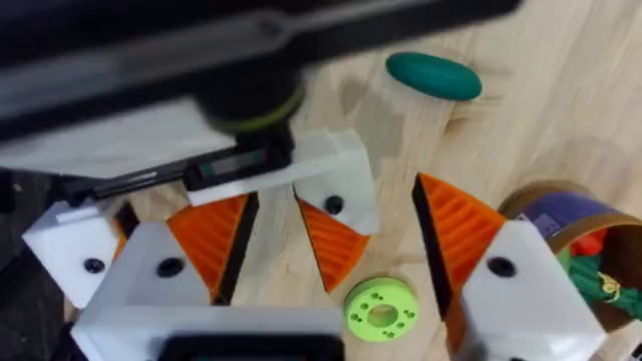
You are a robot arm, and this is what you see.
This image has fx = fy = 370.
Is distance camera to point (591, 167) smaller than 90 centimeters? Reply YES or NO. YES
Okay, point (114, 182) versus the green oval vegetable at (433, 74): which one's closer to the camera? Point (114, 182) is nearer the lens.
I need to know: is the bucket at (582, 231) over 20 centimeters from the camera? Reply YES or NO. YES
